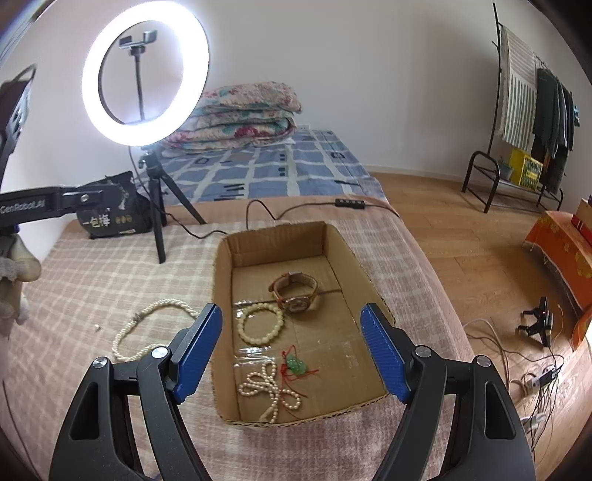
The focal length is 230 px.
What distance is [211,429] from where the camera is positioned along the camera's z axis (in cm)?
16.6

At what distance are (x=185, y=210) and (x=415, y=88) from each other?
5.343 ft

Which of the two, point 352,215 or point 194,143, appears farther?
point 194,143

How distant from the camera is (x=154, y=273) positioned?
349 millimetres

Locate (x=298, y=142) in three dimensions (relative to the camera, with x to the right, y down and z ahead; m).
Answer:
(0.034, -0.530, 1.081)

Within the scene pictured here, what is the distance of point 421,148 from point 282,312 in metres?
1.73

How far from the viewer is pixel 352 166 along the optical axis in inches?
30.73

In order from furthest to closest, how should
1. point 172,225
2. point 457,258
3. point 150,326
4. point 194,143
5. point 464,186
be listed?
point 464,186 → point 194,143 → point 457,258 → point 172,225 → point 150,326

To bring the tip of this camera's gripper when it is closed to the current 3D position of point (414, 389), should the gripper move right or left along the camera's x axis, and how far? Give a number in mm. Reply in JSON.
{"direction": "right", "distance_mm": 40}

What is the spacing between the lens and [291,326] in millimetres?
268

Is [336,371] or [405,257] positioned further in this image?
[405,257]

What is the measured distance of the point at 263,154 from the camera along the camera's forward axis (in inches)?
35.52

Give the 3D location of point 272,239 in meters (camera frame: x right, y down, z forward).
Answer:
(-0.028, -0.010, 0.344)

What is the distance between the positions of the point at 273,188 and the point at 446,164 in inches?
65.22

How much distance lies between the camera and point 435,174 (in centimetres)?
154.1

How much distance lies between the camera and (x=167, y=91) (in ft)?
0.82

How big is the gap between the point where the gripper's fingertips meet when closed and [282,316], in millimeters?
156

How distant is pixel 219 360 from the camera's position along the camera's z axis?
0.19 m

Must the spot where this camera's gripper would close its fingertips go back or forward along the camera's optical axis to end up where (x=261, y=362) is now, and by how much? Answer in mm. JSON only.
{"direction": "forward", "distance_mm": 98}

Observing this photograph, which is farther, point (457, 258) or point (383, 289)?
point (457, 258)

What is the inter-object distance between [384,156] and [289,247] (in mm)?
1488

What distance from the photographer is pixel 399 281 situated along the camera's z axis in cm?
31.6

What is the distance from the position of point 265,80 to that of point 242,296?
1.42m

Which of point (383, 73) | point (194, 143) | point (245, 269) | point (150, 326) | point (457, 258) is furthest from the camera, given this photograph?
point (383, 73)

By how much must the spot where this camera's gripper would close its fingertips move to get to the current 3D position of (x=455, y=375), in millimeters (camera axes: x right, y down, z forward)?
(59, 11, -73)

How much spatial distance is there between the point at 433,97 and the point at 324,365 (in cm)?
180.3

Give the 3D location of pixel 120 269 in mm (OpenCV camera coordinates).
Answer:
(-332, 47, 351)
